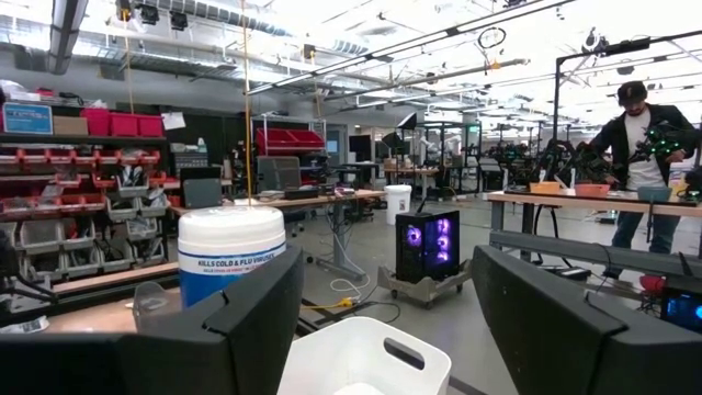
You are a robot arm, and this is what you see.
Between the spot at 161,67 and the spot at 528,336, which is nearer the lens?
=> the spot at 528,336
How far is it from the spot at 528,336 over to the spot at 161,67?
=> around 5.52 m
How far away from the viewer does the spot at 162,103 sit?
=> around 4.74 m
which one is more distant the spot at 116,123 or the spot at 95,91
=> the spot at 95,91
